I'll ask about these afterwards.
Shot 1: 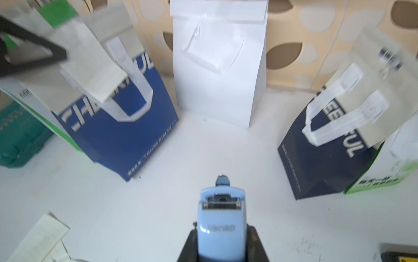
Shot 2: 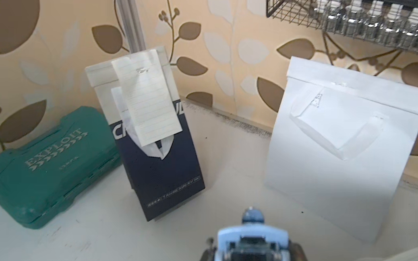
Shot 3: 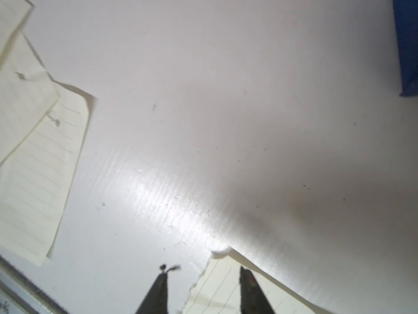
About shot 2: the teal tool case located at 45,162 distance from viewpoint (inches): 24
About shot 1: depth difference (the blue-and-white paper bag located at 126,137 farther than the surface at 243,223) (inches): 12
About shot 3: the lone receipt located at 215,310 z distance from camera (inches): 6
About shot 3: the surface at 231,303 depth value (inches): 6
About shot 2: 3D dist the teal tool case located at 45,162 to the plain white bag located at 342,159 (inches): 23
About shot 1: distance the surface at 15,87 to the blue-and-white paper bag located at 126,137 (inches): 7
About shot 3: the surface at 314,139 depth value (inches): 6
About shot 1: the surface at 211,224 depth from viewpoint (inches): 3
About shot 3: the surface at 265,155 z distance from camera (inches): 6
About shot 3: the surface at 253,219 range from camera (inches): 6
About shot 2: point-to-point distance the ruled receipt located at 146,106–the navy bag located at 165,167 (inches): 4
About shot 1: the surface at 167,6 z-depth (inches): 20
